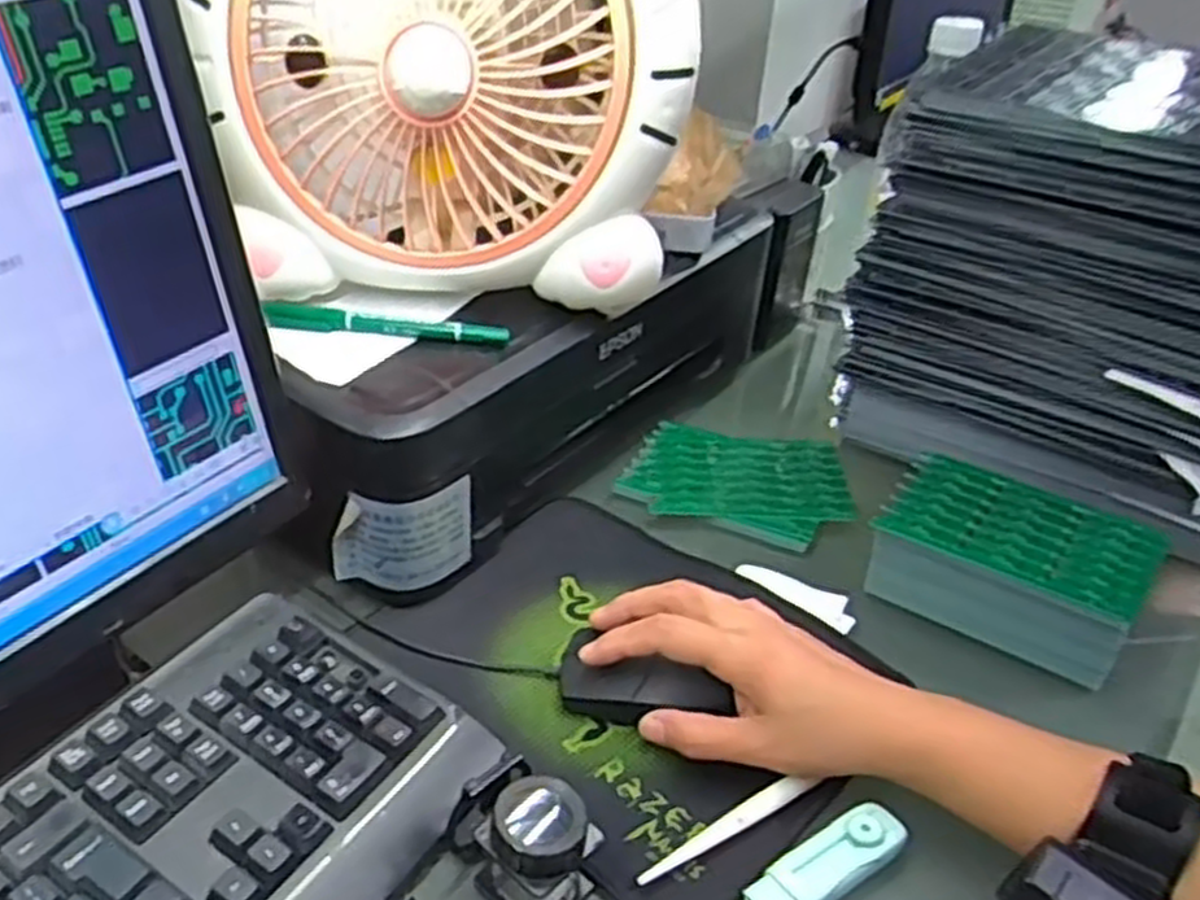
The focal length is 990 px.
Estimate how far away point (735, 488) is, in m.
0.632
